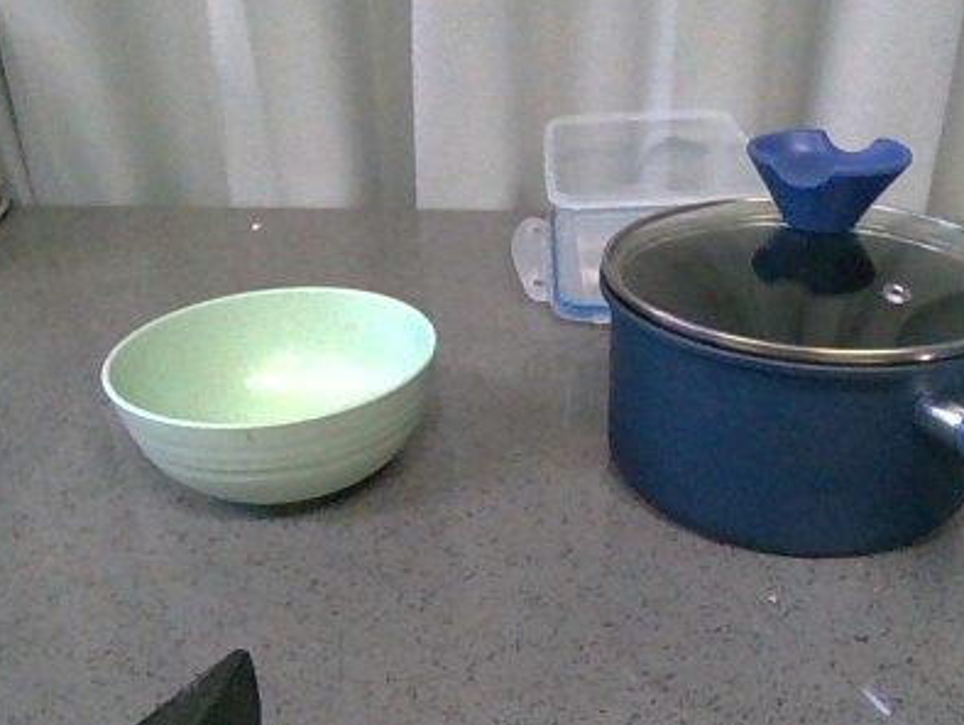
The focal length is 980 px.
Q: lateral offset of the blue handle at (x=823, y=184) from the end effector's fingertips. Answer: 85 mm to the right
